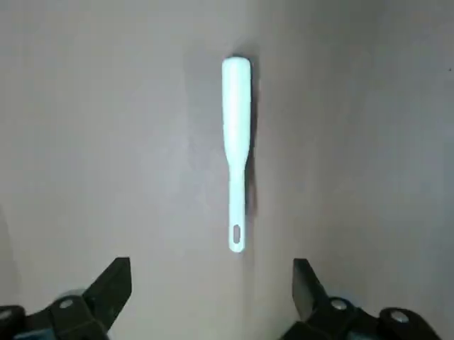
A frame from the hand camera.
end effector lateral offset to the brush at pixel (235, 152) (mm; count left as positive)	-15
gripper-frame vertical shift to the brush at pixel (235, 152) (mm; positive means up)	50
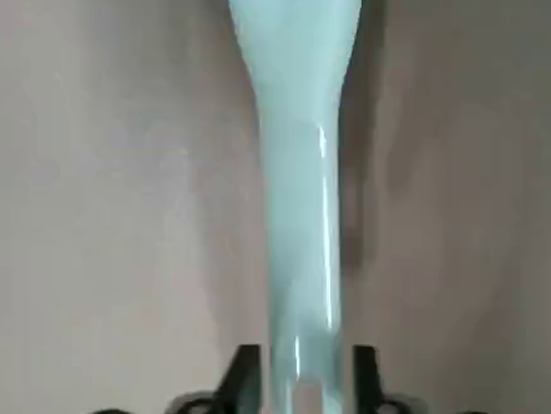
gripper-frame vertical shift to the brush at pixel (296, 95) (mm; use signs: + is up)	86
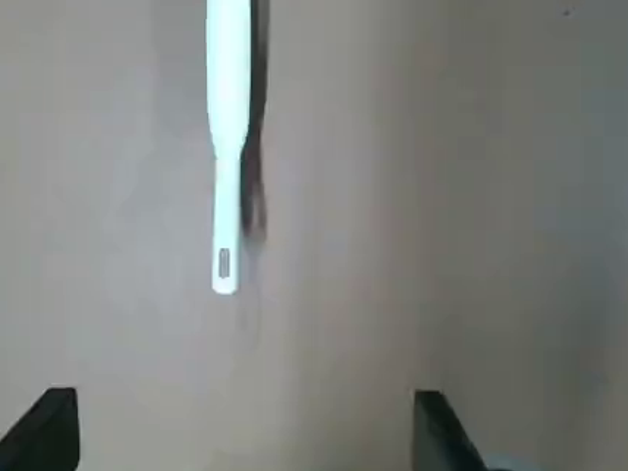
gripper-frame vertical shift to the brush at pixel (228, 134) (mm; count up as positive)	77
